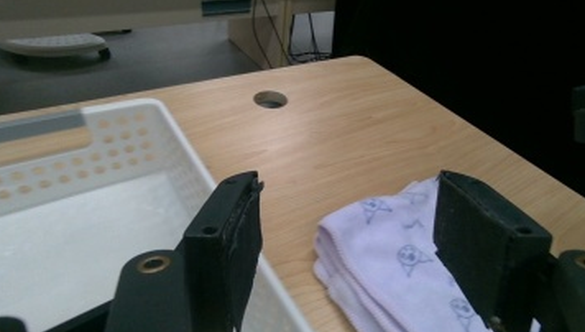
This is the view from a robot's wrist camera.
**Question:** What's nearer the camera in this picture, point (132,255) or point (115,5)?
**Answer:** point (132,255)

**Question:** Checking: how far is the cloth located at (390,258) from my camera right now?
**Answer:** 0.293 metres

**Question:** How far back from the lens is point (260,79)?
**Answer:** 0.567 metres

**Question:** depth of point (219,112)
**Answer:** 0.487 metres

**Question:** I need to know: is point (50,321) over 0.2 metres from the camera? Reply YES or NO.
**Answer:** YES

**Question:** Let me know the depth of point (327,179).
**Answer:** 0.402 metres

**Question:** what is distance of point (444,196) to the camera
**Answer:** 0.094 metres

